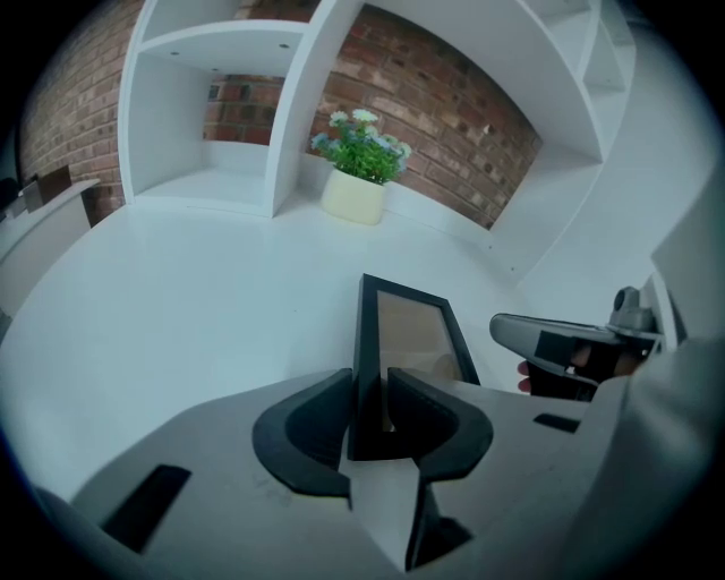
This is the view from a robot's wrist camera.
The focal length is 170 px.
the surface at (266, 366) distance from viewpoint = 9 centimetres.
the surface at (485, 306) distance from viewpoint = 26 centimetres.
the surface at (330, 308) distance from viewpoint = 15 centimetres.
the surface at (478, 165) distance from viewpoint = 45 centimetres.
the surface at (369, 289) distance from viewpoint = 17 centimetres.
